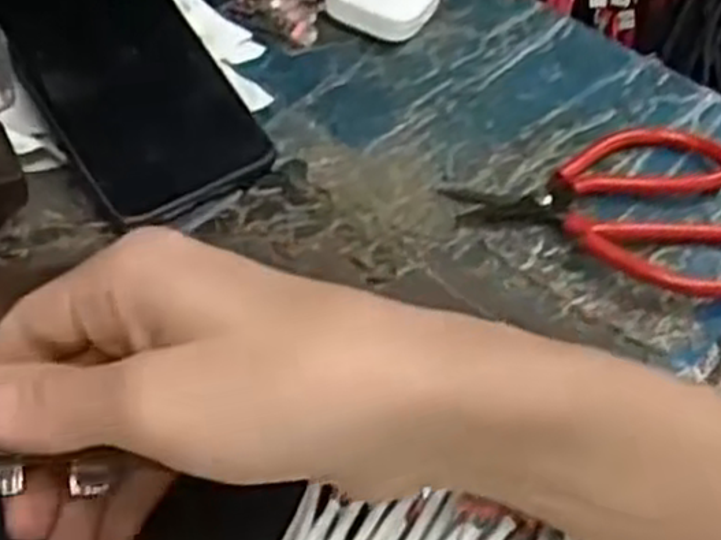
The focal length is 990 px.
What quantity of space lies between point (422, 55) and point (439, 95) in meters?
0.03

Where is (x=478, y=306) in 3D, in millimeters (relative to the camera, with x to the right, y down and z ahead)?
(44, 14, 377)

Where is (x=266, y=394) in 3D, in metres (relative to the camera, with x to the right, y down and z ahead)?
(-0.023, 0.030, 0.236)

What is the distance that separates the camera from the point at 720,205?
0.43 metres

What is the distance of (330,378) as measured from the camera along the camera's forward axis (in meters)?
0.24

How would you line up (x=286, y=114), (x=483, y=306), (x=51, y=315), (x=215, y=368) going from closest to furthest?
(x=215, y=368) → (x=51, y=315) → (x=483, y=306) → (x=286, y=114)

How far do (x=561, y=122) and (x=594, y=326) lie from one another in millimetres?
115

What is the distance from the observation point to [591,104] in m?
0.46

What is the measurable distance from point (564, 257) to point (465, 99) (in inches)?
3.82

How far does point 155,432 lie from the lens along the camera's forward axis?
233 millimetres

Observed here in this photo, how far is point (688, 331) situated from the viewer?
38.3 cm

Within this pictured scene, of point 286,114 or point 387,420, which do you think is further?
point 286,114

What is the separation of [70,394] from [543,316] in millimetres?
196

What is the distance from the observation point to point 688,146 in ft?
1.42

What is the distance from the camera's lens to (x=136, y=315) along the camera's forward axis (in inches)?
9.87

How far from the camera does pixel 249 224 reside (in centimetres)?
38.8

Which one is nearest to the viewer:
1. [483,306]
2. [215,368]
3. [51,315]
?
[215,368]

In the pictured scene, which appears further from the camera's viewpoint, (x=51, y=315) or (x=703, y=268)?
(x=703, y=268)

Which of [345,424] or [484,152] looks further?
[484,152]

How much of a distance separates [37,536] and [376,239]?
0.18 metres

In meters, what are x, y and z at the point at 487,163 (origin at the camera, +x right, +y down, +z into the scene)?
(0.055, -0.046, 0.429)

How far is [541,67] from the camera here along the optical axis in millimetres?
478
